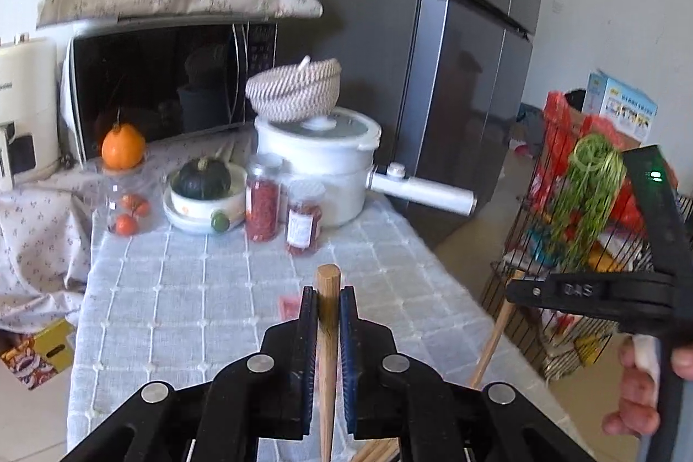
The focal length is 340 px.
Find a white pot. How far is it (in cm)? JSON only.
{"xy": [326, 163], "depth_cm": 56.7}
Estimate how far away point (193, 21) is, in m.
0.556
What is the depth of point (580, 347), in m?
0.647
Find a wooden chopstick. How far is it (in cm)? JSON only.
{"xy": [327, 372], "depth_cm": 13.2}
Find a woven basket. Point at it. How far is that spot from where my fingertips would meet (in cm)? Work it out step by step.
Where the fingertips would meet: pixel (329, 303), depth ≈ 13.1 cm
Woven basket: pixel (295, 89), depth ≈ 54.4 cm
Forward = object depth − fingertip depth = 54.4 − 13.1 = 41.3 cm
Right of the fingertips ≈ -5.8 cm
Down from the fingertips ≈ -24.6 cm
Total distance = √(forward² + right² + down²) = √(41.3² + (-5.8)² + (-24.6)²) = 48.4 cm
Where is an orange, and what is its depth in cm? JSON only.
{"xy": [123, 148], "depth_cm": 48.6}
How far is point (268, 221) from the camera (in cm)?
58.7
